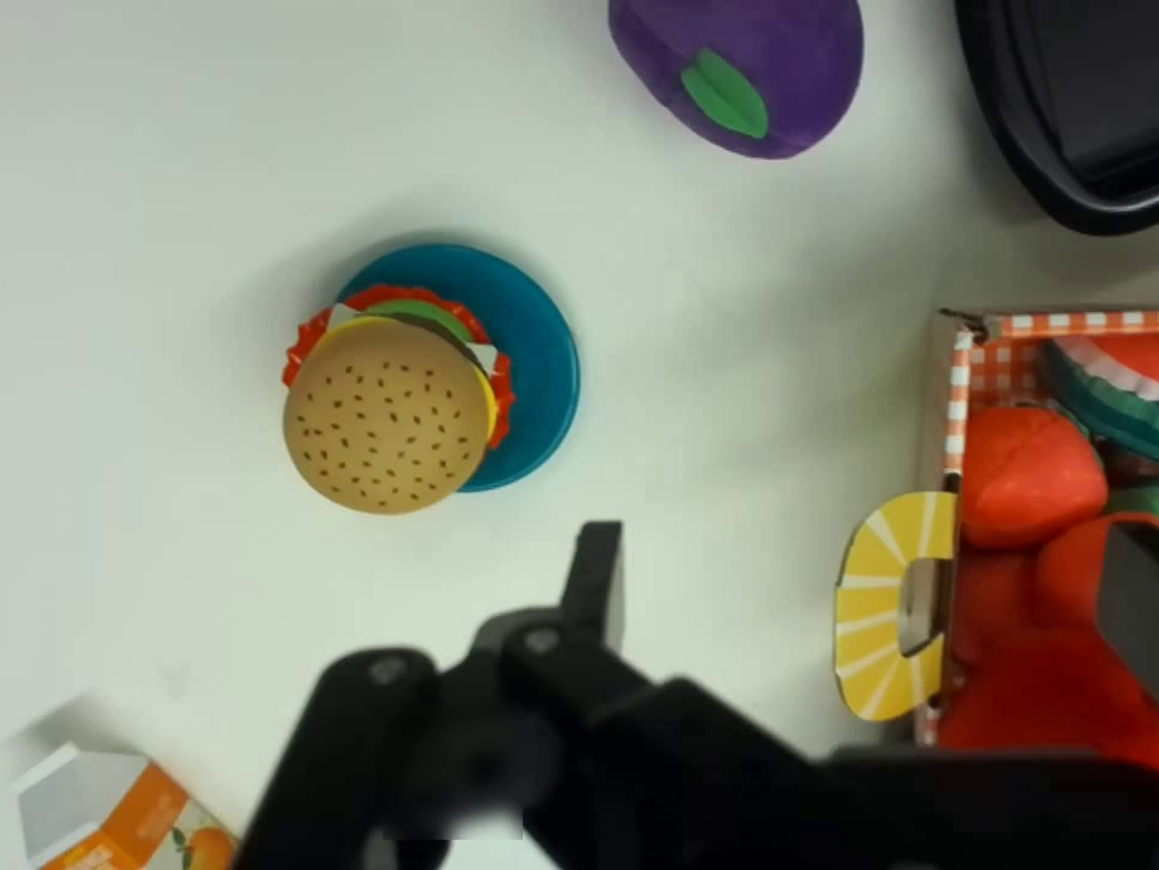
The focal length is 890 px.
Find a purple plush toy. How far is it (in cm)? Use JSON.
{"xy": [797, 53], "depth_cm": 25.8}
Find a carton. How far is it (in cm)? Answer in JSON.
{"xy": [110, 815], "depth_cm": 39.6}
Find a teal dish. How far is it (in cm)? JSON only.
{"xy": [548, 373], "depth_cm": 35.0}
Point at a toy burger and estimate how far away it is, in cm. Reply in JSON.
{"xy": [389, 418], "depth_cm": 29.3}
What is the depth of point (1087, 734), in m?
0.267
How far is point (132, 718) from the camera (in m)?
0.412
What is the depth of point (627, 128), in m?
0.325
